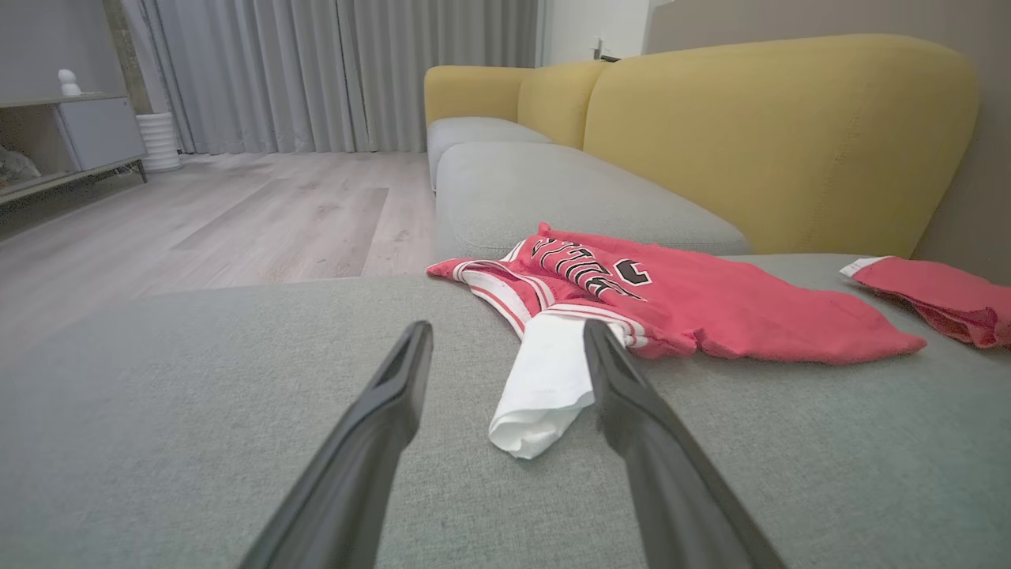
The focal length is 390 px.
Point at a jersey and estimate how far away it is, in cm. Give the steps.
Position in the image: (689, 301)
Opposite edges: (436, 264), (925, 344)
Size in pixels = √((925 - 436)² + (344 - 264)²) = 496 px
Real size ≈ 42.7 cm
Depth = focal length · real size / size in pixels = 390 · 42.7 / 496 = 33.6 cm
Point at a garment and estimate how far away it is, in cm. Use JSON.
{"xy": [914, 279], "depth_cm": 36.3}
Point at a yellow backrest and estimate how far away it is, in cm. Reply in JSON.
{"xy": [806, 133], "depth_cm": 64.6}
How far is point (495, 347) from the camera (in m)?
0.29
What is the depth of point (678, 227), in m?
0.67
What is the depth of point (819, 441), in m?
0.22
